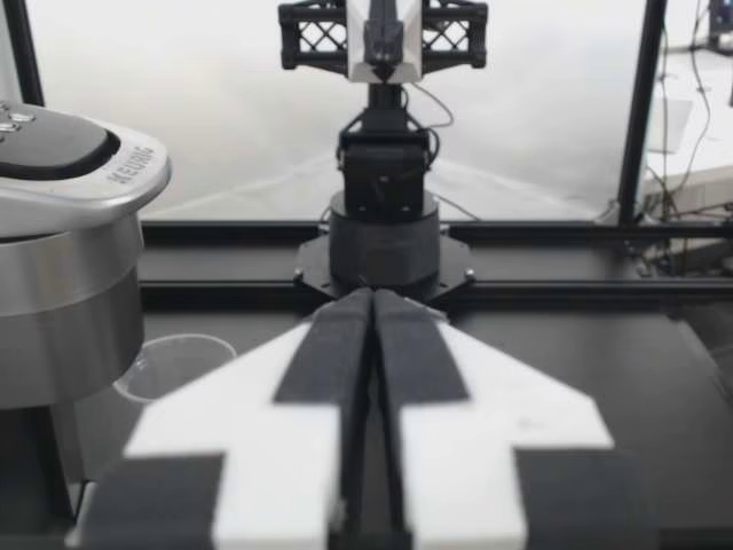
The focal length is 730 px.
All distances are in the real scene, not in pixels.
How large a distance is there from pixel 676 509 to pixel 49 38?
85.2 cm

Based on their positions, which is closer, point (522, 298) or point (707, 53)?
point (522, 298)

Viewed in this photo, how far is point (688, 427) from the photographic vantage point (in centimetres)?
58.8

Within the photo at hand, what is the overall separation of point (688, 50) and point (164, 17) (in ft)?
2.23

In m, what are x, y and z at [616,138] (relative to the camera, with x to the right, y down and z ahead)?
(0.296, -0.173, 0.950)

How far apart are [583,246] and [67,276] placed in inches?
27.11

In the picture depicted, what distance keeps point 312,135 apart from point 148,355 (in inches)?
17.60

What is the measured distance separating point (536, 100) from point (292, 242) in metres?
0.36

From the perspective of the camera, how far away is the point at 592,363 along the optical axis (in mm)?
670

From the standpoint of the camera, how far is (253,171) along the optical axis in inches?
38.08

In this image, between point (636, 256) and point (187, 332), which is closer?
point (187, 332)

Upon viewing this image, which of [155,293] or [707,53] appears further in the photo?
[707,53]

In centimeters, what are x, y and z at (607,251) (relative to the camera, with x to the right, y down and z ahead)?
(26.2, -2.4, 87.8)

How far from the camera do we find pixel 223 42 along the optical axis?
89.4 cm

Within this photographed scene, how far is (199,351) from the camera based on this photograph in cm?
60.4

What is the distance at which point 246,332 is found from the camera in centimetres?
72.0

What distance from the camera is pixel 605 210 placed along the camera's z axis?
0.98m

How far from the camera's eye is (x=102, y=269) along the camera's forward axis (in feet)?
1.06

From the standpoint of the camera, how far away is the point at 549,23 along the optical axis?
887 mm

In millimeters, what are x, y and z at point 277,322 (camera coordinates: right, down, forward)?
(-112, 52, 736)

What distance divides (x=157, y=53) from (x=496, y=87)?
423mm
